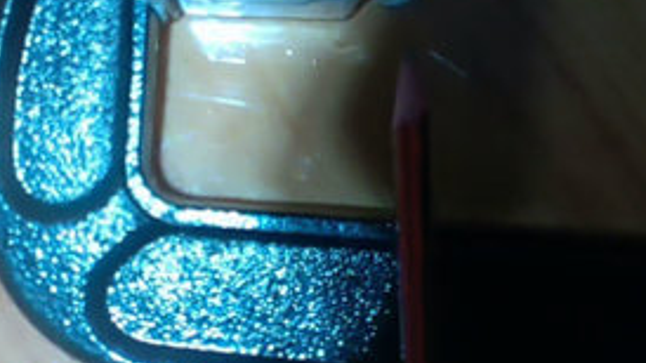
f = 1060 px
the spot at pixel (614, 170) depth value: 0.263 meters
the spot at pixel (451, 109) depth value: 0.262 meters
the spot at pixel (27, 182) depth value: 0.243 meters
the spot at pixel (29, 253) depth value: 0.242 meters
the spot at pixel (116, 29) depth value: 0.245 meters
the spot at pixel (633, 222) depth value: 0.262 meters
